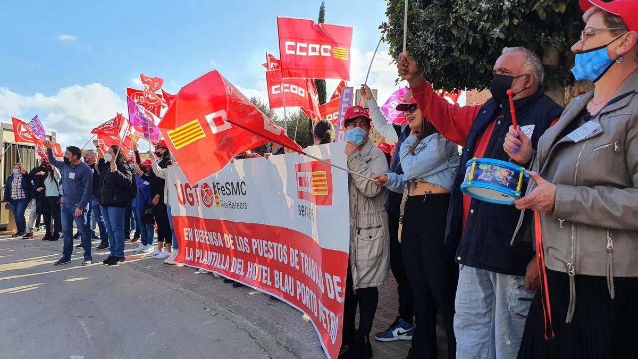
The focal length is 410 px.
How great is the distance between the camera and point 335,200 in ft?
10.9

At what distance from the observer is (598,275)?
1.53 m

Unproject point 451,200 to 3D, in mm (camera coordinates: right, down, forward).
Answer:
(829, 133, 2592)

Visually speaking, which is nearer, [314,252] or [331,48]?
[314,252]

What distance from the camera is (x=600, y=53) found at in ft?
5.47

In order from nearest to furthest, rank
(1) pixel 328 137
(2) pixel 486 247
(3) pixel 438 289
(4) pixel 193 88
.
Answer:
(2) pixel 486 247, (3) pixel 438 289, (4) pixel 193 88, (1) pixel 328 137

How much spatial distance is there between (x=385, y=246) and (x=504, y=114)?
1429mm

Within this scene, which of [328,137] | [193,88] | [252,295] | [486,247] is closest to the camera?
[486,247]

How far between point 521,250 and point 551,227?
0.40 meters

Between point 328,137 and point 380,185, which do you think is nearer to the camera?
point 380,185

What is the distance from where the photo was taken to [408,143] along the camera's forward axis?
3178 mm

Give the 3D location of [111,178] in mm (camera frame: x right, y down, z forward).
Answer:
(-3701, -9, 7363)

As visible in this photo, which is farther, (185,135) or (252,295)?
(252,295)

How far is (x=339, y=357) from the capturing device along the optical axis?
11.0 ft

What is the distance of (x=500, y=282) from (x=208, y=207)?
4913mm

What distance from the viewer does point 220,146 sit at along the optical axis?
12.1 feet

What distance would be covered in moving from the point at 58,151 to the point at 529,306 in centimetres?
1153

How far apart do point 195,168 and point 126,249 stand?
22.3 ft

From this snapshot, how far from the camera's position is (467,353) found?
235 cm

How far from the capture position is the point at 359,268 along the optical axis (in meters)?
3.24

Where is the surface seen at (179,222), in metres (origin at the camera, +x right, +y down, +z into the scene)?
(-2.38, 0.73, 7.08)

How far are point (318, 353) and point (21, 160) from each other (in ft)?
48.2

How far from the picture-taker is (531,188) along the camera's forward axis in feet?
5.66
